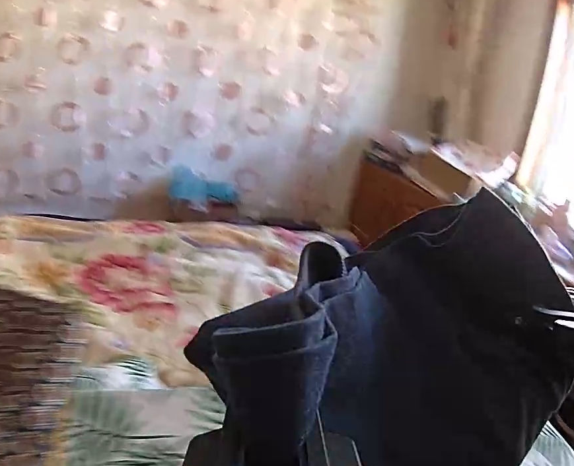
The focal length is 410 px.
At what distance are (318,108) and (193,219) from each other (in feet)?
2.783

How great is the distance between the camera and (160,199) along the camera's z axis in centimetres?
188.6

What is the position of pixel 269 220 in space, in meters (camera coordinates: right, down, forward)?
(-0.087, -0.066, 2.080)

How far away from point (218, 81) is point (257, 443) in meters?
1.880

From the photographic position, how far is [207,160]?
6.250ft

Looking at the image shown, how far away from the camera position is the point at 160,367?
2.245 feet

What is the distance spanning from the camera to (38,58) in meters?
1.413

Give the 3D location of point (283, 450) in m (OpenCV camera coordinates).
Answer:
(-0.001, 0.049, 0.084)

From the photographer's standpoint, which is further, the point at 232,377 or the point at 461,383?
the point at 461,383

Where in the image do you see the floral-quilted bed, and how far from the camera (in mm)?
[99,280], 909 mm

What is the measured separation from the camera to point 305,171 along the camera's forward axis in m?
2.120

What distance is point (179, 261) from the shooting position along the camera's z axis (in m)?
1.091

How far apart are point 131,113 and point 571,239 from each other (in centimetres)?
193.4

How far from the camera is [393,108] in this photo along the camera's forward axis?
7.118 ft

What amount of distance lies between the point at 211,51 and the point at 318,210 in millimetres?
1012

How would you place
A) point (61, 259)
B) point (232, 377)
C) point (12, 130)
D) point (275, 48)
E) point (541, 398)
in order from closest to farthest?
point (232, 377), point (541, 398), point (61, 259), point (12, 130), point (275, 48)

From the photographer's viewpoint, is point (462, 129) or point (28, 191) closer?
point (28, 191)

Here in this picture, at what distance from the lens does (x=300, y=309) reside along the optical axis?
10.0 centimetres
